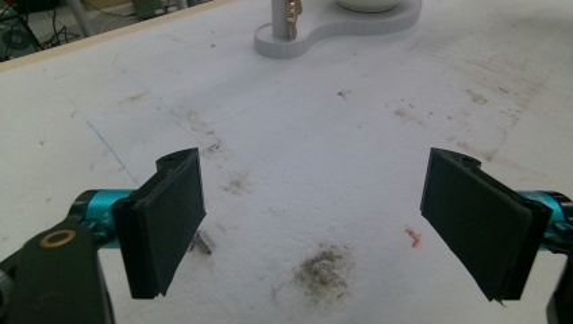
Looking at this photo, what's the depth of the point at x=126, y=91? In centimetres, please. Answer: 26.0 centimetres.
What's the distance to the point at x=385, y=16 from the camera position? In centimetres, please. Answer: 34.4 centimetres.
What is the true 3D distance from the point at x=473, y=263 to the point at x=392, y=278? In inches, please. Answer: 2.9 inches.
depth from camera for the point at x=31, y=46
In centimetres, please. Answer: 122.4 centimetres.
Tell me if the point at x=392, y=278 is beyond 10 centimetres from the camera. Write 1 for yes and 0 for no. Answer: 1
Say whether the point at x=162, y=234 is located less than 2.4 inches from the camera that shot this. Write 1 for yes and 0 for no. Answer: 0
